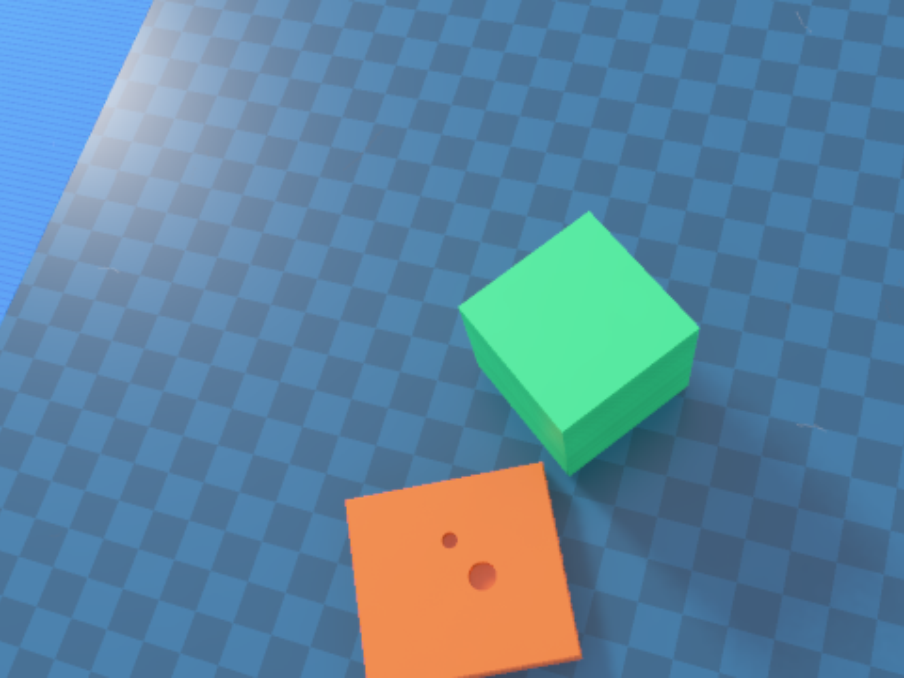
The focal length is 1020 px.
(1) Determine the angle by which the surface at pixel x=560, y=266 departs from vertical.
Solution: 90 deg
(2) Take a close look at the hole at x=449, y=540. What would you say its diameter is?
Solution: 0.2 inches
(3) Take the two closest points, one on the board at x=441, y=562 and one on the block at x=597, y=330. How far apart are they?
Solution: 0.2 inches
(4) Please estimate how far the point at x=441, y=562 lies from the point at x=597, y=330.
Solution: 3.5 inches
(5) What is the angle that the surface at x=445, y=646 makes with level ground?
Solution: 0 deg
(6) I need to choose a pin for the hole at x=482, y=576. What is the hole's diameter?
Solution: 0.4 inches
